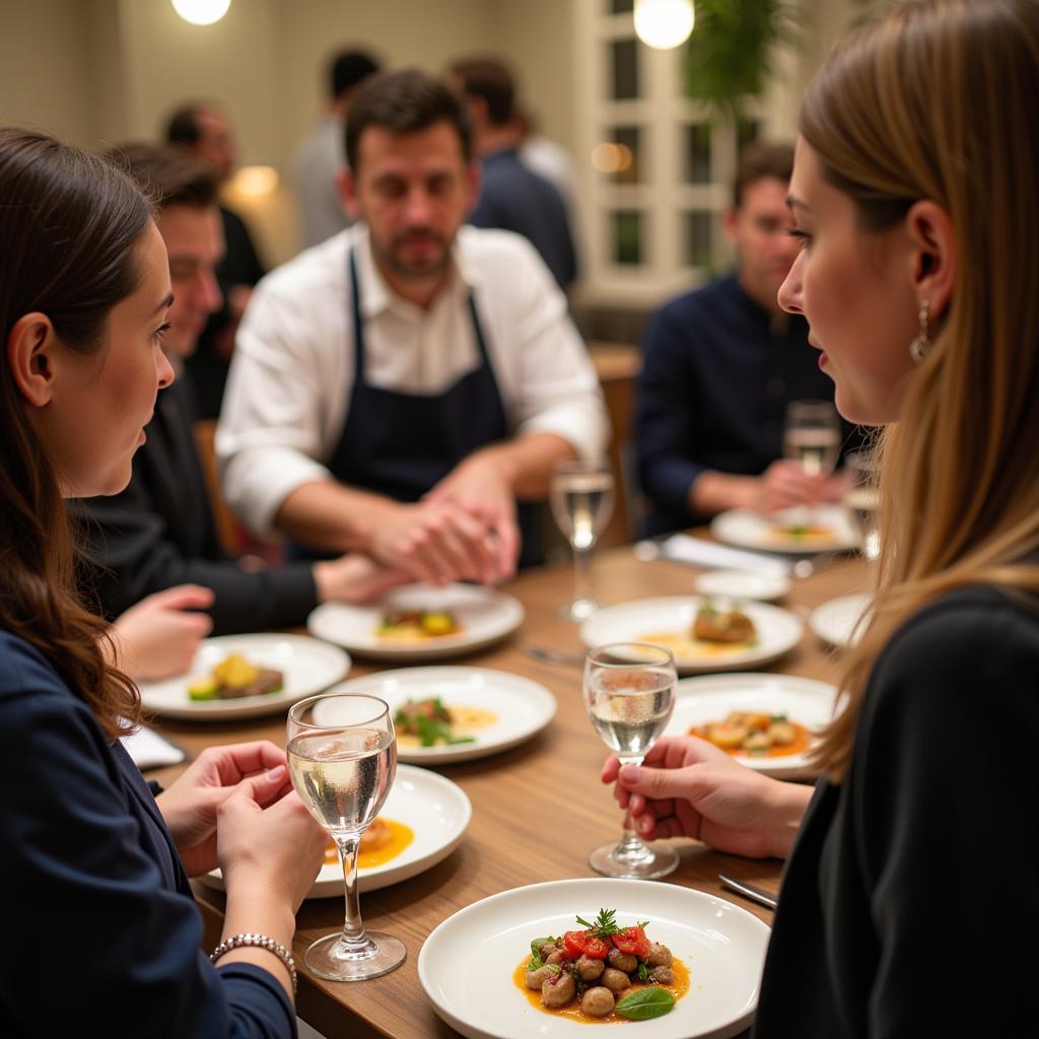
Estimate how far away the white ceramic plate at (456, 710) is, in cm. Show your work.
Edges: (329, 691), (549, 691)
Physical span ≈ 31.8 cm
Apparent span = 549 - 329 = 220 px
Focal length ≈ 1280 px
Distance = focal length * physical span / apparent span = 1280 * 31.8 / 220 = 185.0 cm
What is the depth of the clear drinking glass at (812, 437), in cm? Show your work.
Edges: (811, 400), (811, 473)
Physical span ≈ 15.9 cm
Apparent span = 473 - 400 = 73 px
Distance = focal length * physical span / apparent span = 1280 * 15.9 / 73 = 278.8 cm
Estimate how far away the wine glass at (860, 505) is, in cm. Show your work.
Edges: (865, 451), (867, 560)
Physical span ≈ 18.0 cm
Apparent span = sqrt((867 - 865)^2 + (560 - 451)^2) = 109 px
Distance = focal length * physical span / apparent span = 1280 * 18.0 / 109 = 211.4 cm
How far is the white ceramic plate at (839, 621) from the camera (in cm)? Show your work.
Edges: (808, 621), (867, 621)
Physical span ≈ 9.5 cm
Apparent span = 867 - 808 = 59 px
Distance = focal length * physical span / apparent span = 1280 * 9.5 / 59 = 206.1 cm
